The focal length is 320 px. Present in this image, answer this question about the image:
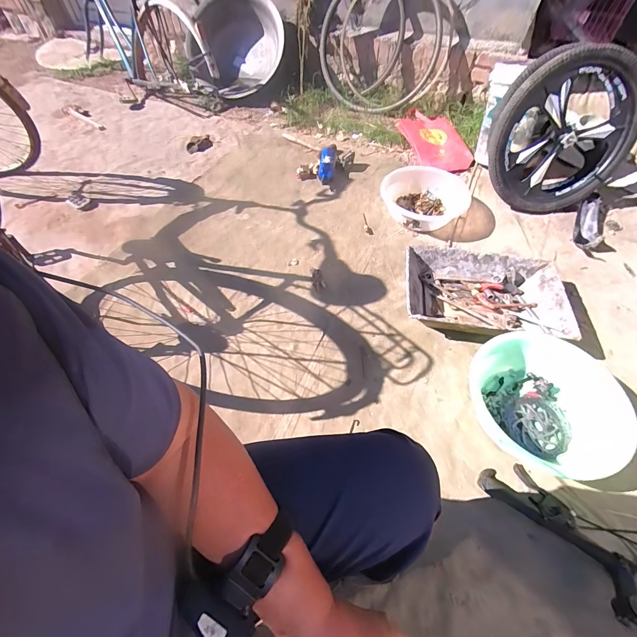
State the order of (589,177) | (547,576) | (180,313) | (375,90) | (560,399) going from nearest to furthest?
(547,576) → (560,399) → (180,313) → (589,177) → (375,90)

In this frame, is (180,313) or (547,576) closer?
(547,576)

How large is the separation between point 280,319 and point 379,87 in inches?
54.50

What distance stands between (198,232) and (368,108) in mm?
1078

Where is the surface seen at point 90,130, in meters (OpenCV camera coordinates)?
(-1.246, -1.027, 1.740)

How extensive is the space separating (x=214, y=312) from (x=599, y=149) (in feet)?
4.889

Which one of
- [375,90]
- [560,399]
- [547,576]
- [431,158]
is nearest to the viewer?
[547,576]

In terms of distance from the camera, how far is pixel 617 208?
1.278 meters

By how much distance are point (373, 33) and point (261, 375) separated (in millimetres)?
1630

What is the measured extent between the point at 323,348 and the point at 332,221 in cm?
56.9

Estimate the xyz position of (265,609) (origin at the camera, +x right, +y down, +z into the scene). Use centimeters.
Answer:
(-4.5, 24.4, 27.0)

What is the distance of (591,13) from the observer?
1644mm

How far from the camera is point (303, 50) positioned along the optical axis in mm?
1556

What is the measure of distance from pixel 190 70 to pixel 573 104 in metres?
2.005

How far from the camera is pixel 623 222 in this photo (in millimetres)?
1240

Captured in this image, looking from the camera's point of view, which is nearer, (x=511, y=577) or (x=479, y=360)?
(x=511, y=577)

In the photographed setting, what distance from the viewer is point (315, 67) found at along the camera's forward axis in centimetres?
159.9

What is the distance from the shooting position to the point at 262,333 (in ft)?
3.336

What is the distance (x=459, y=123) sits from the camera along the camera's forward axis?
5.371 feet

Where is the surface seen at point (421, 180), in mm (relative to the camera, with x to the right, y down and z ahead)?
(404, -544, 1286)

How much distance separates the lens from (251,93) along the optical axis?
173.7cm

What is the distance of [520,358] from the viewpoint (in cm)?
91.1

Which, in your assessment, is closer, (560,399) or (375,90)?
(560,399)
